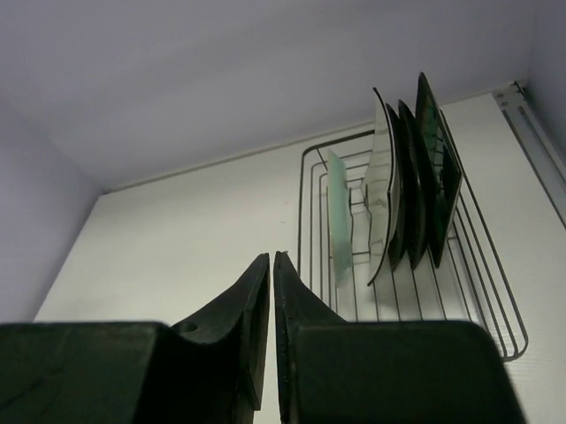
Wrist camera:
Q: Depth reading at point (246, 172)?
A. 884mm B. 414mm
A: A. 884mm
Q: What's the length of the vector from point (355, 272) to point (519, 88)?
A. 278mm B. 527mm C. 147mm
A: B. 527mm
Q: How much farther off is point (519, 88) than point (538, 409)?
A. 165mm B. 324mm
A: B. 324mm
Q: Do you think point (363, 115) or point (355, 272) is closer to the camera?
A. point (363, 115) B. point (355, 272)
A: B. point (355, 272)
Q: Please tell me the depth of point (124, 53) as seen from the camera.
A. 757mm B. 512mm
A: A. 757mm
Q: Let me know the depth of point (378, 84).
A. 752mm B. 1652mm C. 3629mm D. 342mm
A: A. 752mm
